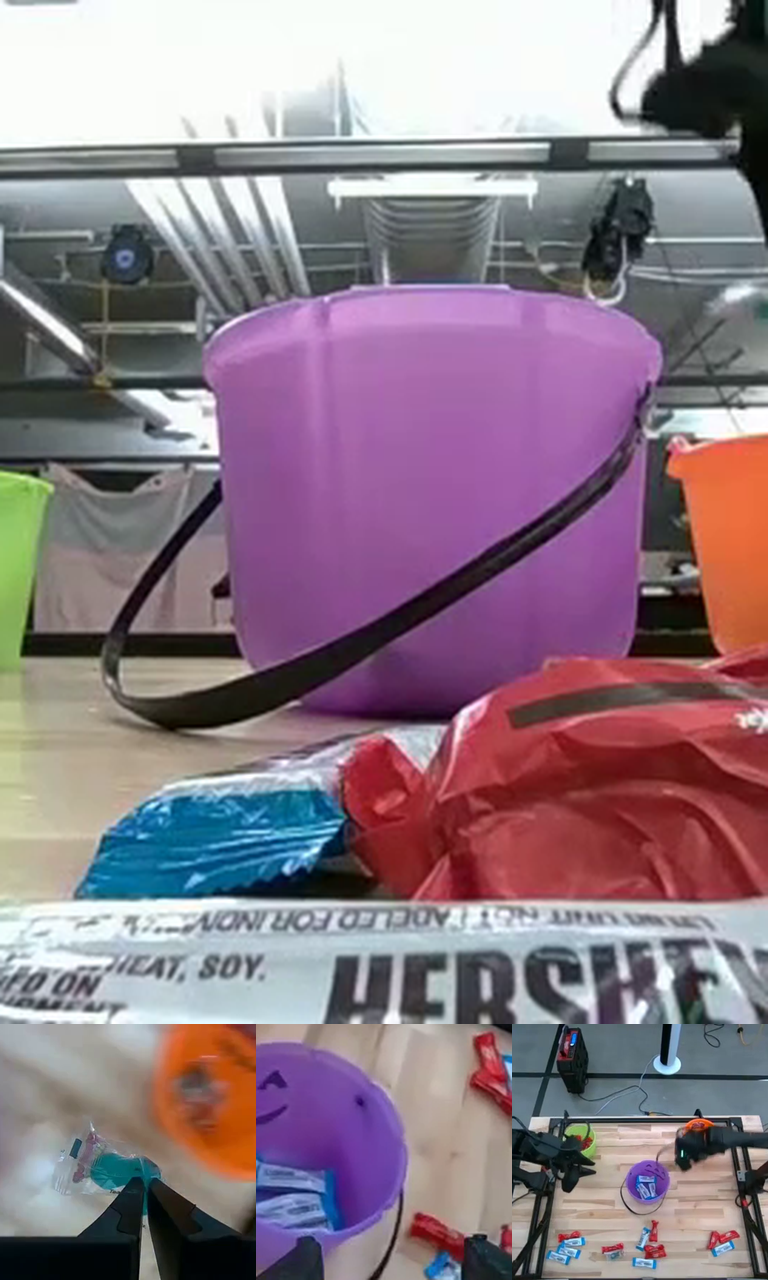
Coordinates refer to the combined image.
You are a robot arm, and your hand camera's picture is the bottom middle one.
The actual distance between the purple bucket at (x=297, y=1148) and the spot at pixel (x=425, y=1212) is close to sixteen centimetres.
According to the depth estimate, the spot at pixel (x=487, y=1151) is sixty-one centimetres from the camera.
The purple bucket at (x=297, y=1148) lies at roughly forty-nine centimetres from the camera.
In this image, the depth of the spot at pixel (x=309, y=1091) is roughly forty-four centimetres.
